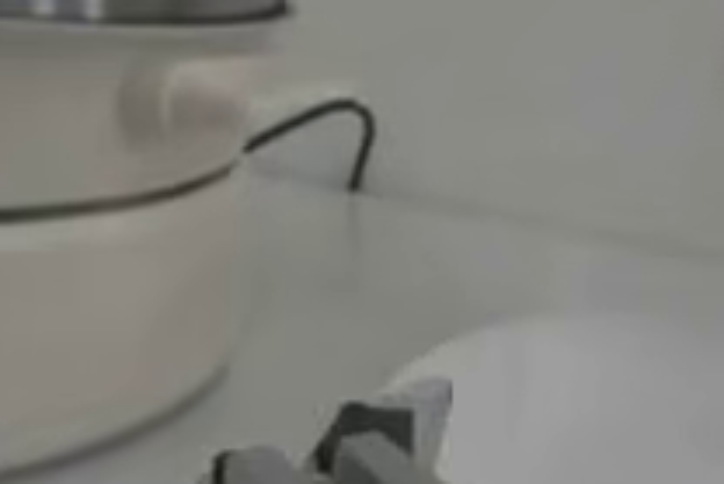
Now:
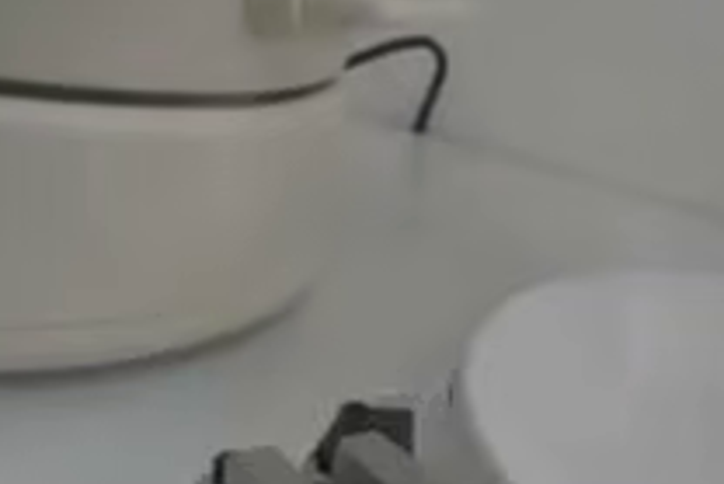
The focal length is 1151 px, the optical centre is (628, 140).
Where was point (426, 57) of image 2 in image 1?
[351, 119]
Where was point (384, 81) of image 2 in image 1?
[315, 146]
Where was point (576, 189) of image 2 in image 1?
[504, 236]
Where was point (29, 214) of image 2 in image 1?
out of view
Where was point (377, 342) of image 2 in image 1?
[295, 416]
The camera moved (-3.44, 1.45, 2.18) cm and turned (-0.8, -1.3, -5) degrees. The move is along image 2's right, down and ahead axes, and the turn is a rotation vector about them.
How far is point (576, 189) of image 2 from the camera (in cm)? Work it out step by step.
Match in image 1: (504, 236)
Lens distortion: small
Without the rotation = (504, 236) rotated by (0.8, 1.3, 5) degrees = (523, 210)
Shift in x = 523 − 576 = -53 px
Pixels from centre = 523 − 628 = -105 px
Depth = (focal length × move right − pixels from centre × move ahead) ÷ shift = (1151 × (-3.44) − (-105) × 2.18) ÷ (-53) = (-3959.44 − (-228.9)) ÷ (-53) = -3730.54 ÷ (-53) = 70.4 cm
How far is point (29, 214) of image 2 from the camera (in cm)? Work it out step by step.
Match in image 1: out of view, so can't triangulate
Depth by eye ≈ 30.3 cm
